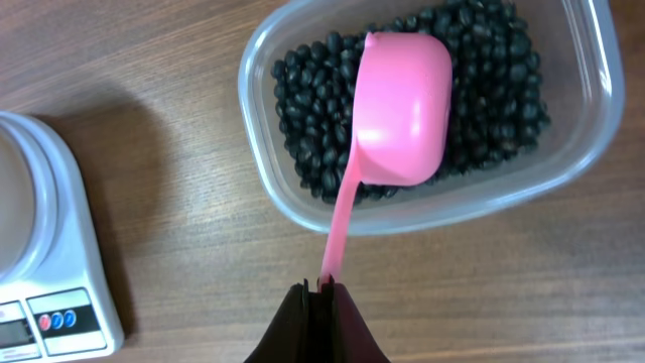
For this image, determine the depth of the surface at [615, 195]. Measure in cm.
19.1 cm

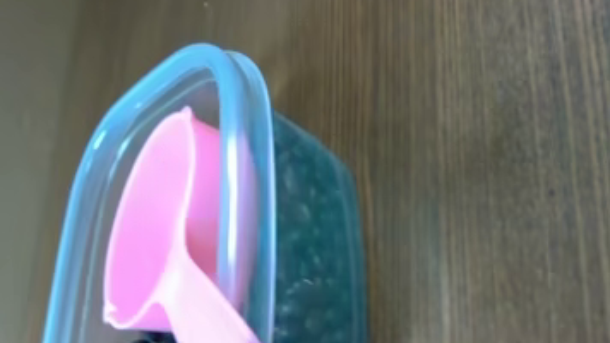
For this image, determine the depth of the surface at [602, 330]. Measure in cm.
13.7 cm

